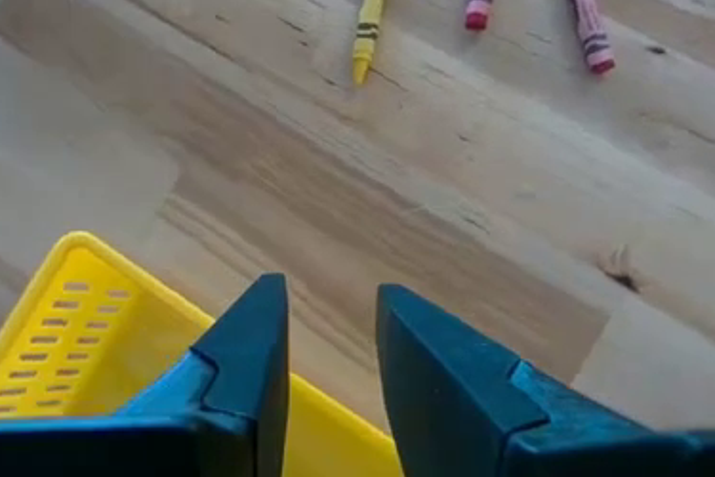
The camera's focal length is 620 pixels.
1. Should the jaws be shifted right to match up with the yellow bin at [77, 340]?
no
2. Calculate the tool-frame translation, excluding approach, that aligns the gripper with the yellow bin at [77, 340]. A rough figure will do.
left by 0.09 m and down by 0.07 m
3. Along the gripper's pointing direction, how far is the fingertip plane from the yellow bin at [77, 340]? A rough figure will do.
0.10 m
